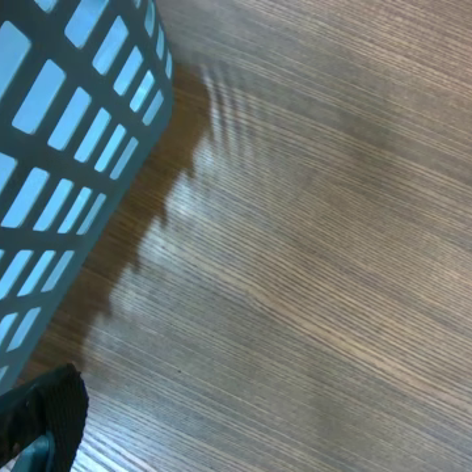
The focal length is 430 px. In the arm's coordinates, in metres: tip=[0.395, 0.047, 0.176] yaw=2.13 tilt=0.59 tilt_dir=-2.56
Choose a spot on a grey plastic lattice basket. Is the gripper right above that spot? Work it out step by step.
Grey plastic lattice basket: pixel (25, 87)
Spot straight below the gripper: (301, 325)
Error right in the image ≈ -0.090 m
Error up in the image ≈ 0.087 m
Image right, in the arm's axes = (cos(yaw), sin(yaw)) = (cos(2.13), sin(2.13)) = (-0.531, 0.848)
Image up, in the arm's axes = (-sin(yaw), cos(yaw)) = (-0.848, -0.531)
Move = error right × image right + error up × image up = -0.090 × (-0.531, 0.848) + 0.087 × (-0.848, -0.531) = (-0.026, -0.123) m
Target = tip + move = (0.395, 0.047) + (-0.026, -0.123) = (0.369, -0.076) m
Length of the move = √((-0.026)² + (-0.123)²) = 0.126 m
Lined up (within 0.02 m)? 0.126 ≥ 0.02, so no
